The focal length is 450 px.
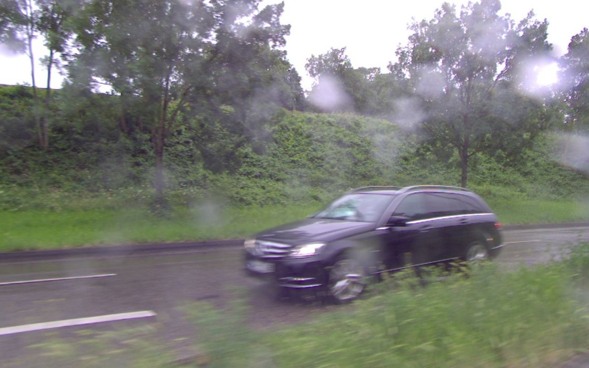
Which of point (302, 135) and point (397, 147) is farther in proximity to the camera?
point (397, 147)

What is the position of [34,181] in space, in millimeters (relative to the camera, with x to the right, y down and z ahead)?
(-10505, -112, 17449)

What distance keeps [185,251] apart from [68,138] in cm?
1264

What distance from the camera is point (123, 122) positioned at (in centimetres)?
2297

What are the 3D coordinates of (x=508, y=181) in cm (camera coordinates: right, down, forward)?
(1444, -16, 3152)

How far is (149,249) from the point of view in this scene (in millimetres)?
11050

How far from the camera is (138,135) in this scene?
22.5 meters

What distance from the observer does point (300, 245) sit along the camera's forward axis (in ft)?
20.2

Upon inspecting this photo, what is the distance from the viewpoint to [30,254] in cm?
969

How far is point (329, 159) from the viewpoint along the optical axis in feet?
87.4

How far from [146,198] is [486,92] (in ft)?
52.2

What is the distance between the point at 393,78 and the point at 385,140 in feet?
32.5

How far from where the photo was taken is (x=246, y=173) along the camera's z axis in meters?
23.1

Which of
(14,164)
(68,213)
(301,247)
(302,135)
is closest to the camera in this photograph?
(301,247)

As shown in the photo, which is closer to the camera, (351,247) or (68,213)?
(351,247)

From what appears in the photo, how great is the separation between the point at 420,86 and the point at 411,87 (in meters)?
2.72

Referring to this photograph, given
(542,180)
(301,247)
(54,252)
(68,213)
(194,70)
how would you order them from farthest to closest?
(542,180), (68,213), (194,70), (54,252), (301,247)

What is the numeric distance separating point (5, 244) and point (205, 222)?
572 centimetres

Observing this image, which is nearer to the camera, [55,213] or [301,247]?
[301,247]

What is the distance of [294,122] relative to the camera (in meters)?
29.8

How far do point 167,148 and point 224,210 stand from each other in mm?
7446

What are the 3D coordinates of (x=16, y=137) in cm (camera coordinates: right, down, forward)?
(-1293, -208, 1998)

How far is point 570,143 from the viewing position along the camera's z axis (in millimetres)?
42560
